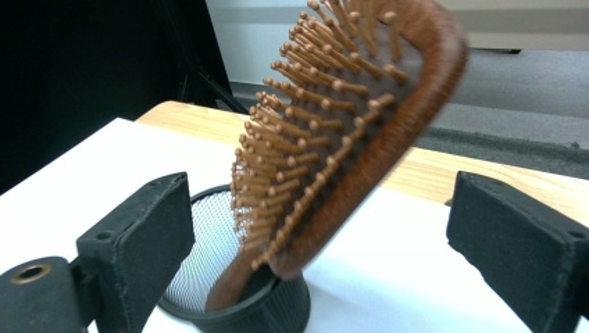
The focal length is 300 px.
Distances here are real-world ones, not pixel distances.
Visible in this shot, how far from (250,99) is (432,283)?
1.60 m

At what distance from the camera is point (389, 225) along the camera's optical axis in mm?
275

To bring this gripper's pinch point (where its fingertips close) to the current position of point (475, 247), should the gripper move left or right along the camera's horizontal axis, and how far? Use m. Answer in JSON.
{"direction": "right", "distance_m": 0.044}

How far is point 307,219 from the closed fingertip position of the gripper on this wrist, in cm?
1.4

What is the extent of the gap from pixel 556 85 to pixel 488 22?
0.65 meters

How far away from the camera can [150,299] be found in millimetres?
73

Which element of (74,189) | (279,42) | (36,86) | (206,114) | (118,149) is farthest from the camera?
(279,42)

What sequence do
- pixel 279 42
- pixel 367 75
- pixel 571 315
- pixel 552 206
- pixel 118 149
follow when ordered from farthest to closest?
pixel 279 42 → pixel 118 149 → pixel 552 206 → pixel 367 75 → pixel 571 315

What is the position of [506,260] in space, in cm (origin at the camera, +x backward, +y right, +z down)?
(-7.6, 5.4, 2.4)

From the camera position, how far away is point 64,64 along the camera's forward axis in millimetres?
1123

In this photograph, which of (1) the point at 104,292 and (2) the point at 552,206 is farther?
(2) the point at 552,206

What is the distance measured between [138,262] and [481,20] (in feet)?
4.24

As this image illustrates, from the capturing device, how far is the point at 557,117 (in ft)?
4.01

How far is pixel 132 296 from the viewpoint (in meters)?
0.07

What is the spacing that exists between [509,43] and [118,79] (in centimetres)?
152.8

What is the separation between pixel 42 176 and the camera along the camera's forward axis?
43.1cm

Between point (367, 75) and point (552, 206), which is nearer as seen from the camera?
point (367, 75)

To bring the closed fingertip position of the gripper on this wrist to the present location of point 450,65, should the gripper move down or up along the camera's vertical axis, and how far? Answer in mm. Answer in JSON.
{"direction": "up", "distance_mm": 34}

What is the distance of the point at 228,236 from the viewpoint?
0.21 meters

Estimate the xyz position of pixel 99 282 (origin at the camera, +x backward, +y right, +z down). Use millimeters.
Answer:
(-62, -41, 24)

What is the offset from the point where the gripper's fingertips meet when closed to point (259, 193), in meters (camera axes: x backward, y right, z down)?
(-0.010, -0.023, 0.005)

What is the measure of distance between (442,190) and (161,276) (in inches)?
11.96

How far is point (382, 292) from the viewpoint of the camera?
0.23 metres

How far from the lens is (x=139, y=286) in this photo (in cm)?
6.8

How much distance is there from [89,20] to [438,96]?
1.45 meters

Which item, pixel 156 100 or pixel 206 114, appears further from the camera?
pixel 156 100

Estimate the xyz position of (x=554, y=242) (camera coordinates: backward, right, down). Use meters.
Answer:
(-0.063, 0.055, 0.016)
